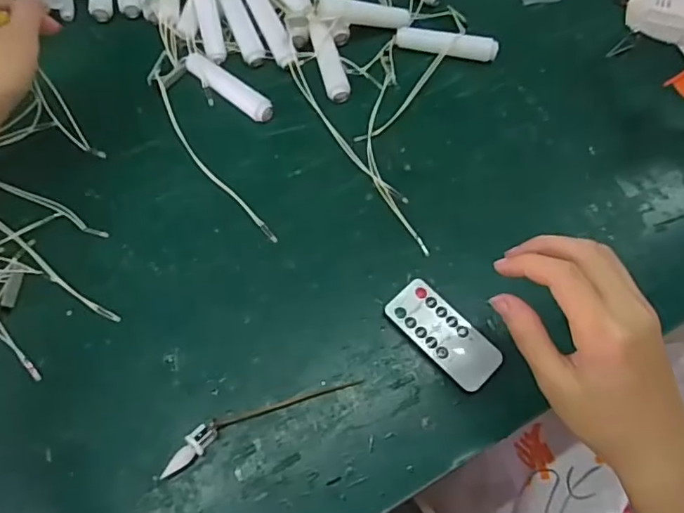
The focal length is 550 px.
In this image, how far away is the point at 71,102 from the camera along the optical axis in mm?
465

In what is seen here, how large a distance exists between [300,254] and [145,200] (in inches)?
5.19

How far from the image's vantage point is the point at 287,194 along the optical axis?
435 millimetres

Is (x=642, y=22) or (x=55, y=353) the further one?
(x=642, y=22)

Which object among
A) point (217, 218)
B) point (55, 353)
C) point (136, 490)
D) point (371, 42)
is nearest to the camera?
point (136, 490)

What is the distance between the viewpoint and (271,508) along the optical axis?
342mm

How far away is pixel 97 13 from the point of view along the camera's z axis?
0.50 meters

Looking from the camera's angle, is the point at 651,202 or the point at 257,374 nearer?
the point at 257,374

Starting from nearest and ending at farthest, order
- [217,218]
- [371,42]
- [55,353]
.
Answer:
[55,353] < [217,218] < [371,42]

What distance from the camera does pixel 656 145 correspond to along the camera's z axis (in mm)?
476

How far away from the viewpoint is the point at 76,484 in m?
0.35

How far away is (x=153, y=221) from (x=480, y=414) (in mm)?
279

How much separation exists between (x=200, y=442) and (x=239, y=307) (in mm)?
96

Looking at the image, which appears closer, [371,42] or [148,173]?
[148,173]

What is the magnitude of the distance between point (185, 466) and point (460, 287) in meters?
0.22

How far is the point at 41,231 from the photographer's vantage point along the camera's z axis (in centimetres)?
41.4

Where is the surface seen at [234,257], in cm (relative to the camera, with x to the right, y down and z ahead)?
(-8.0, 0.1, 41.1)

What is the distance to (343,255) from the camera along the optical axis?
1.359 ft

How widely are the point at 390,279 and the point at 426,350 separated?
60 mm

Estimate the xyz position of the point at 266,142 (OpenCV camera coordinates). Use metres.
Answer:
(-0.063, -0.095, 0.454)

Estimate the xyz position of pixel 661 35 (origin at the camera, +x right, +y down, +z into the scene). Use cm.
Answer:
(26.3, -18.2, 45.1)

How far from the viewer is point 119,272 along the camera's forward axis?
1.329 ft

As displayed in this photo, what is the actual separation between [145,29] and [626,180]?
1.458 feet
